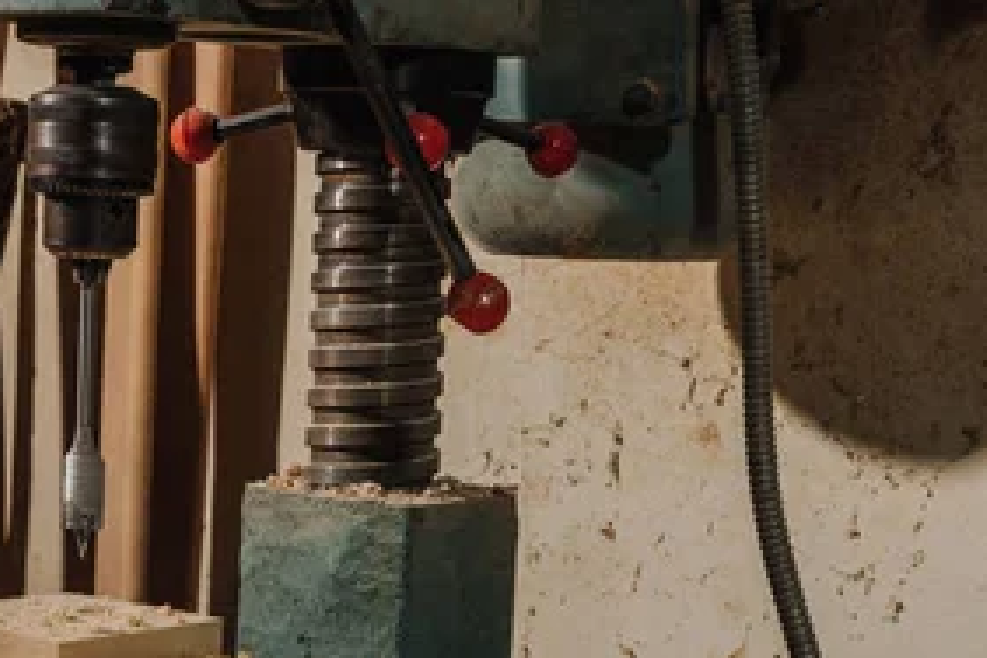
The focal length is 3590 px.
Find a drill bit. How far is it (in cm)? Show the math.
Pixel: (85, 414)
Endpoints: (82, 554), (92, 264)
Apparent size = √((92 - 82)² + (554 - 264)²) = 290 px
Physical size ≈ 13.2 cm
Depth = focal length · physical size / apparent size = 3590 · 13.2 / 290 = 163.4 cm
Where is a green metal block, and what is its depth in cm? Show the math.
Pixel: (383, 589)
Endpoints: (243, 558), (509, 617)
Apparent size = √((509 - 243)² + (617 - 558)²) = 272 px
Physical size ≈ 13.2 cm
Depth = focal length · physical size / apparent size = 3590 · 13.2 / 272 = 174.2 cm
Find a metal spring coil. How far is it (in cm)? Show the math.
Pixel: (372, 330)
Endpoints: (369, 159), (379, 484)
Apparent size = √((379 - 369)² + (484 - 159)²) = 325 px
Physical size ≈ 16.1 cm
Depth = focal length · physical size / apparent size = 3590 · 16.1 / 325 = 177.8 cm
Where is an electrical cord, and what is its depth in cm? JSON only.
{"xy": [764, 344], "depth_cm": 180.4}
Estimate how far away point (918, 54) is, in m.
1.900
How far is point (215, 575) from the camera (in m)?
2.333
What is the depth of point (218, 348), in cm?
231.5
